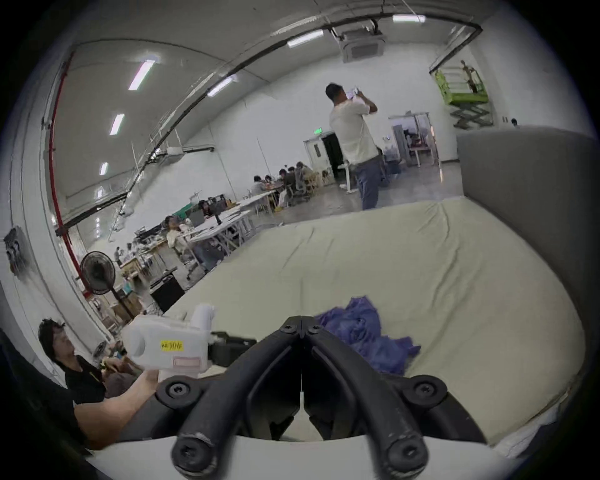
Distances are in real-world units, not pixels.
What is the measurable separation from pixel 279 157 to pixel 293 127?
141.8cm

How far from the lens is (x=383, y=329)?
427 mm

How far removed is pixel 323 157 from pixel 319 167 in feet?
1.352

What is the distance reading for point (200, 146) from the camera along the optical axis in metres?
7.023

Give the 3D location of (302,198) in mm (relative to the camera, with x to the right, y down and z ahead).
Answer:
(70, -1247, 5249)

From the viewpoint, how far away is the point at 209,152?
8.053m

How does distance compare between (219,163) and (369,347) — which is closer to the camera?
(369,347)

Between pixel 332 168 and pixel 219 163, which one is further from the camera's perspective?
pixel 219 163

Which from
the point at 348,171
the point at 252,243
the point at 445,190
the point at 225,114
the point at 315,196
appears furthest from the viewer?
the point at 225,114

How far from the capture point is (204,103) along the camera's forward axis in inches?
203.14

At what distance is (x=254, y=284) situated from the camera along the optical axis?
88.9 cm

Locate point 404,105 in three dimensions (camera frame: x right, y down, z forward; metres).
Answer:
(3.845, -4.926, 4.523)

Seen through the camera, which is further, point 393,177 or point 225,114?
point 225,114

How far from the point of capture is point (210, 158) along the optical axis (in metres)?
8.199

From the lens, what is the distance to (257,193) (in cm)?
509.3

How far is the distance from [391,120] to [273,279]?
282.55 inches

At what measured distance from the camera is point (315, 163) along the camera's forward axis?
6849 mm

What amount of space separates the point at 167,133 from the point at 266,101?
14.567ft

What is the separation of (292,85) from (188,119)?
4.758 metres

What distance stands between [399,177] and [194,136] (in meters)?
10.384

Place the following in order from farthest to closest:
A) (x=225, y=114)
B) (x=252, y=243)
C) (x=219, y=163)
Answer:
(x=219, y=163) → (x=225, y=114) → (x=252, y=243)

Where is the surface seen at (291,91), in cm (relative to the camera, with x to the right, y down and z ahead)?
(-36.3, -605.0, 557.7)

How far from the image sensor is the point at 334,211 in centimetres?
339.9
